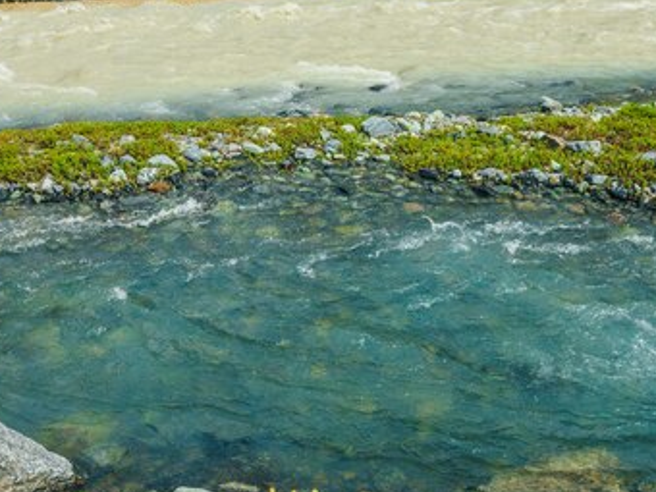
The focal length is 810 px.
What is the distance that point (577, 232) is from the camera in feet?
43.2

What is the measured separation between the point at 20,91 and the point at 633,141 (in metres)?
15.2

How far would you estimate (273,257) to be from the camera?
12413 mm

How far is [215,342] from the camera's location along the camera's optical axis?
1043cm

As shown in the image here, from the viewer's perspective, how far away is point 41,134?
651 inches

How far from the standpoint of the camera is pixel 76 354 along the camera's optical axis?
33.4 ft

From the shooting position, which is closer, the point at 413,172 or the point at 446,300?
the point at 446,300

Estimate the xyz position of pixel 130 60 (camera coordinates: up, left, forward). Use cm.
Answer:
(548, 586, 2391)

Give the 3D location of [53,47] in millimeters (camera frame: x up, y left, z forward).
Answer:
(6238, 8641, 25271)

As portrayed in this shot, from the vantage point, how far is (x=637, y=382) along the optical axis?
31.3 feet

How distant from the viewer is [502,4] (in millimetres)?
29637

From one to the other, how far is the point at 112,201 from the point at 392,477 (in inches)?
327

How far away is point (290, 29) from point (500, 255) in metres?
16.8

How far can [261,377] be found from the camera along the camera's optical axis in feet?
31.9

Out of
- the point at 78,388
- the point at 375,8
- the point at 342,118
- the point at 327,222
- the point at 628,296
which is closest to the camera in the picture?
the point at 78,388

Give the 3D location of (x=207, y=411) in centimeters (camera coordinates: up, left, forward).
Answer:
(-188, 137, 912)

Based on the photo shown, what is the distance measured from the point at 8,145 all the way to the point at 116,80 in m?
6.72

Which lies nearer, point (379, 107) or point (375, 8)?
point (379, 107)

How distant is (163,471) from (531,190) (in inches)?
354

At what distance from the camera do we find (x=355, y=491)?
793 centimetres

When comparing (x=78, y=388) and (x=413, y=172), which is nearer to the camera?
(x=78, y=388)

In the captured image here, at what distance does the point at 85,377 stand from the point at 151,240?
3665 millimetres

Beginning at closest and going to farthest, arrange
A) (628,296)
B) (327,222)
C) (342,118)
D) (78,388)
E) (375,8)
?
(78,388) → (628,296) → (327,222) → (342,118) → (375,8)
